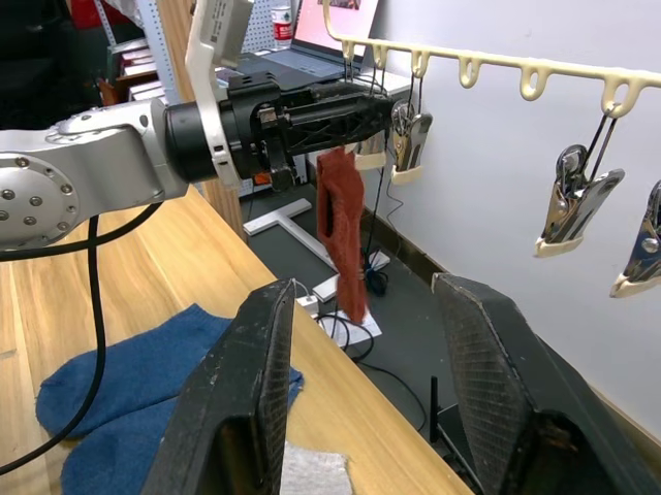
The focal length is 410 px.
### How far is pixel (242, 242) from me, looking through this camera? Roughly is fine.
50cm

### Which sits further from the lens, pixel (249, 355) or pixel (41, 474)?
pixel (41, 474)

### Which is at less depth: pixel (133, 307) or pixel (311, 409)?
pixel (311, 409)

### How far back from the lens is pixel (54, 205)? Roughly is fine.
22cm

